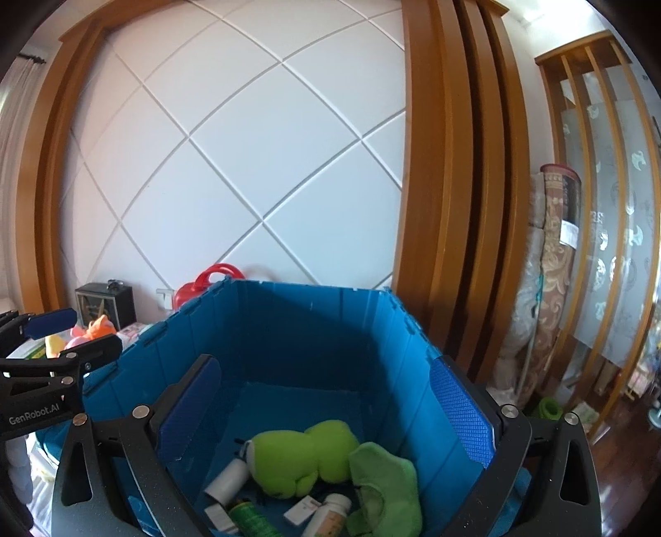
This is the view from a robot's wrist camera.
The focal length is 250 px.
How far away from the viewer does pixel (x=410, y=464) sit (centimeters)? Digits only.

24.0

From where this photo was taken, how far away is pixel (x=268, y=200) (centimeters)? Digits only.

75.1

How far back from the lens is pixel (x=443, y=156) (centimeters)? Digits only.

63.3

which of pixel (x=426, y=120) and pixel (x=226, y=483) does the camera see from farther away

pixel (x=426, y=120)

